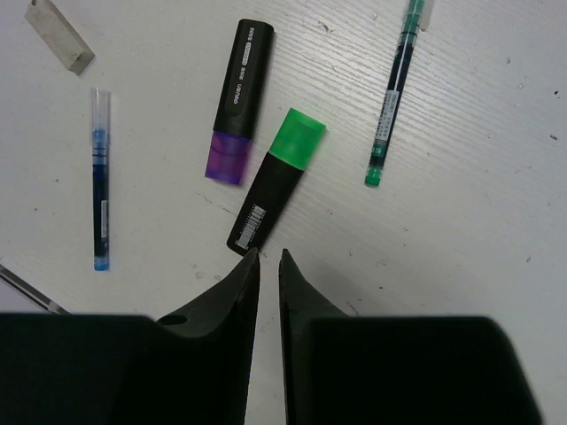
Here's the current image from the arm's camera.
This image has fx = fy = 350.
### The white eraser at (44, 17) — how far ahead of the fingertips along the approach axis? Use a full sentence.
Counting only the direction the gripper points, the white eraser at (44, 17) is ahead of the jaw tips by 7.4 in.

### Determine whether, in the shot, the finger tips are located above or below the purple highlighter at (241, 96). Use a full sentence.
In the shot, the finger tips are below the purple highlighter at (241, 96).

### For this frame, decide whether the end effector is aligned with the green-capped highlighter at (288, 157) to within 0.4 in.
no

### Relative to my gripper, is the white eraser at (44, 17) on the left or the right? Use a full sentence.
With respect to the fingers, the white eraser at (44, 17) is located on the left.

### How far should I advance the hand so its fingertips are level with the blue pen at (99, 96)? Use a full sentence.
The forward distance from the fingertips along the gripper's axis to the blue pen at (99, 96) is 6.0 in.

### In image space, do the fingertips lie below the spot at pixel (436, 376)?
No.

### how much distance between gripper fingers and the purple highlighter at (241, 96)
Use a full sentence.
Distance from the claw tips to the purple highlighter at (241, 96) is estimated at 4.8 in.

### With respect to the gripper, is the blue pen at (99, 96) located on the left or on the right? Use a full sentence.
Horizontally, the blue pen at (99, 96) is offset from the gripper to the left.

